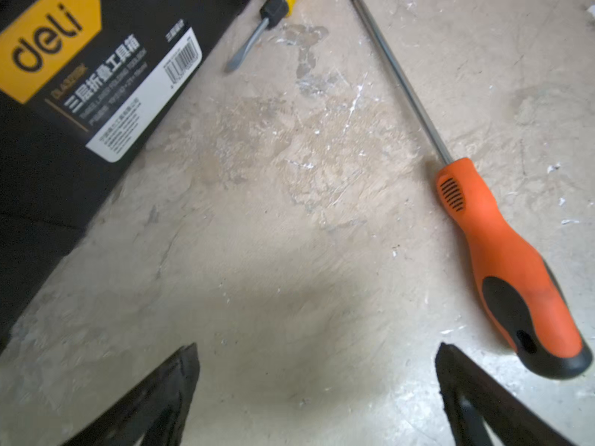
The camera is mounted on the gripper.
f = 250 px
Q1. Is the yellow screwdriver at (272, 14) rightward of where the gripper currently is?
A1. nope

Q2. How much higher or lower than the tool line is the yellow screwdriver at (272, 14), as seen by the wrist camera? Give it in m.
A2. up by 0.13 m

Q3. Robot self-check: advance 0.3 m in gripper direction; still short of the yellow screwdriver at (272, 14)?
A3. nope

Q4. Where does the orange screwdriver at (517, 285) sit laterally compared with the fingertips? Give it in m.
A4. right by 0.09 m

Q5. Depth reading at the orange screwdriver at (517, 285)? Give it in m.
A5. approximately 0.12 m

